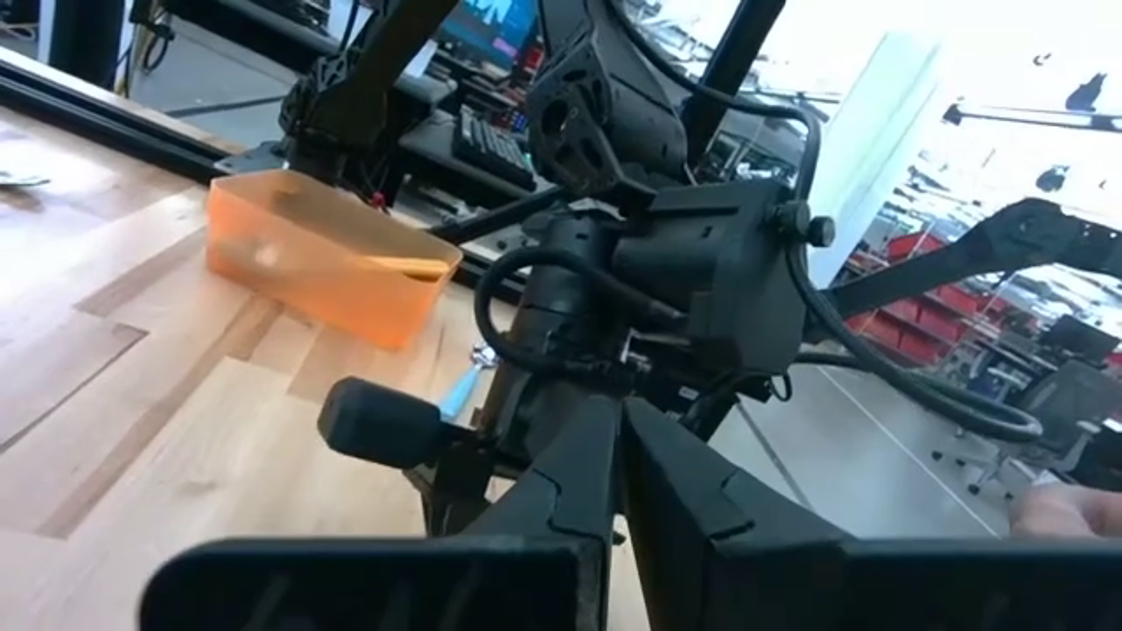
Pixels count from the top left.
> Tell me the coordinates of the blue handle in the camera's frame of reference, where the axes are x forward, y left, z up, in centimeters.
(44.9, 8.2, -5.2)
